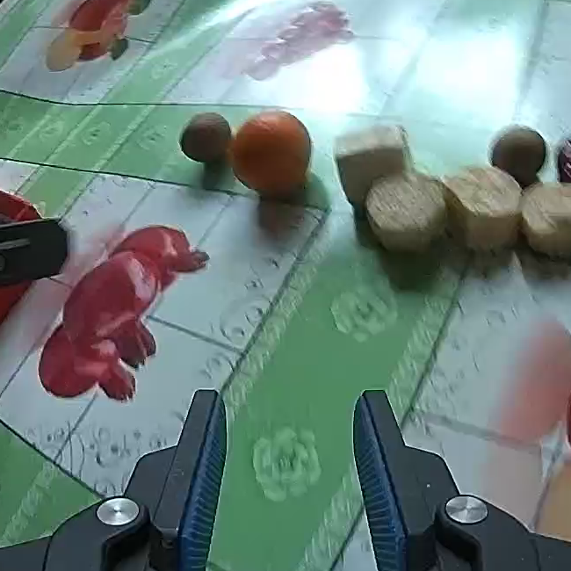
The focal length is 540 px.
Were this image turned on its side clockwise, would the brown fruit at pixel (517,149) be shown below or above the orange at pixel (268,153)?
below
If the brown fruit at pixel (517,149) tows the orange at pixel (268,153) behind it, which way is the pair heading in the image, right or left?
right
